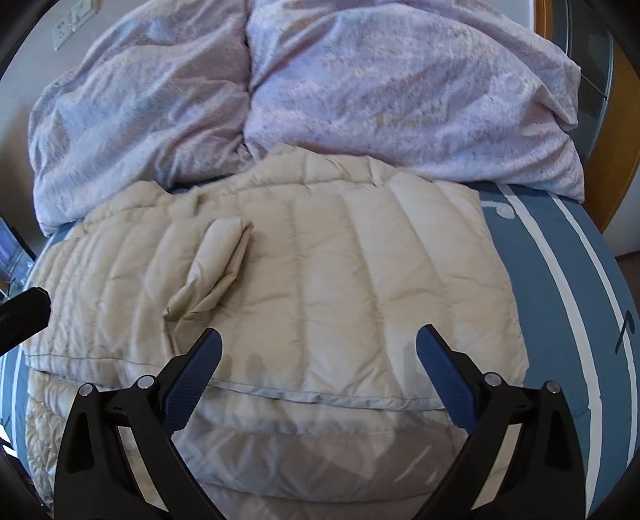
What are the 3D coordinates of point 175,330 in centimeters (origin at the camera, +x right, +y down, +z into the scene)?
(-9.2, 4.6, 13.4)

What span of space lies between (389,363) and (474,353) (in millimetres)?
52

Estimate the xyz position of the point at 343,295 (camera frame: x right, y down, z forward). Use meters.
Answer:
(0.015, 0.023, 0.152)

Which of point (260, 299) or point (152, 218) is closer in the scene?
point (260, 299)

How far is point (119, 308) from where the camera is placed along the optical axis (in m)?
0.137

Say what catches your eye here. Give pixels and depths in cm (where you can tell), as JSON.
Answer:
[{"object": "blue sheet", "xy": [560, 280]}, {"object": "crumpled lilac duvet", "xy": [380, 80], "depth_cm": 20.8}]

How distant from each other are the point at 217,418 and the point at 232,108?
347mm

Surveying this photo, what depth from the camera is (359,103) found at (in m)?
0.234

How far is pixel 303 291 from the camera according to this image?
159 millimetres

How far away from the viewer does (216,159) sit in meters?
0.292

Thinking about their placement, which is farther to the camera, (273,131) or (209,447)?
(273,131)

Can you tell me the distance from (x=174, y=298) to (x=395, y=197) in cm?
18.9

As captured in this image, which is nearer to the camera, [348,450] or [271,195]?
[348,450]

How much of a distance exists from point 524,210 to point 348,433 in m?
0.332

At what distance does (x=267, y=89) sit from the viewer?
25.8cm

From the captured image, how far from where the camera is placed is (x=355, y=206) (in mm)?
202

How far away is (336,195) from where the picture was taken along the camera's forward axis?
0.225 meters

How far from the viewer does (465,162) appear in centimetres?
25.0
